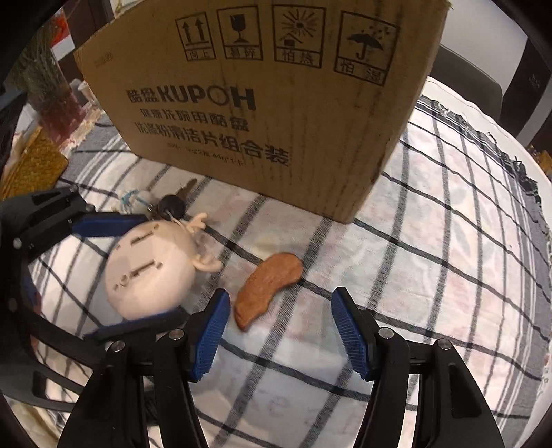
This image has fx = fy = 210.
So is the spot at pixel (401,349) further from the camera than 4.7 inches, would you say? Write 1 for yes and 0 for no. 0
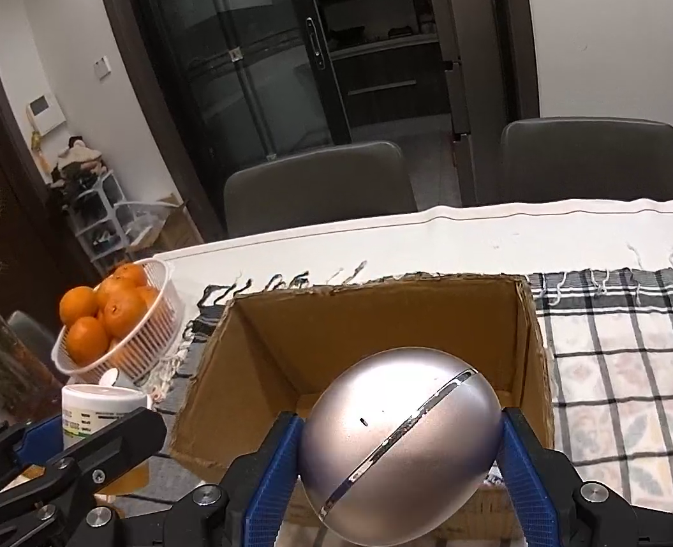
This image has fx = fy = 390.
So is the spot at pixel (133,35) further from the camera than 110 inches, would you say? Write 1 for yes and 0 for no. 0
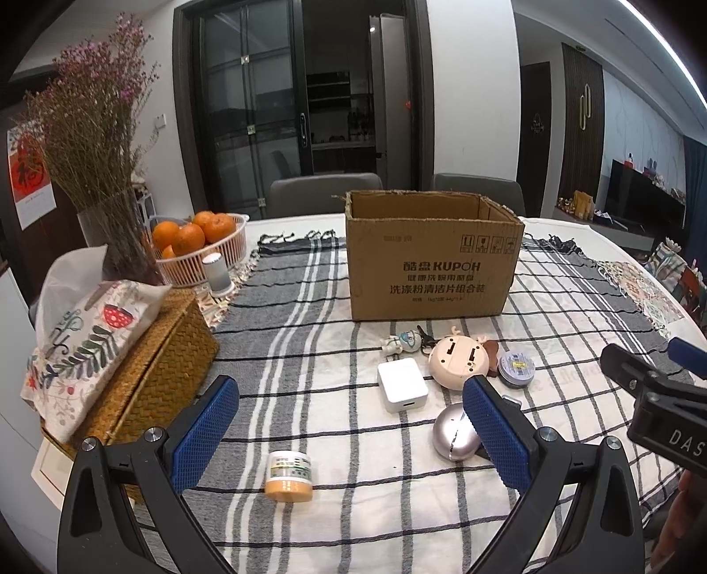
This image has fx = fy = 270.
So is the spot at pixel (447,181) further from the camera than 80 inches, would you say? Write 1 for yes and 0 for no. 0
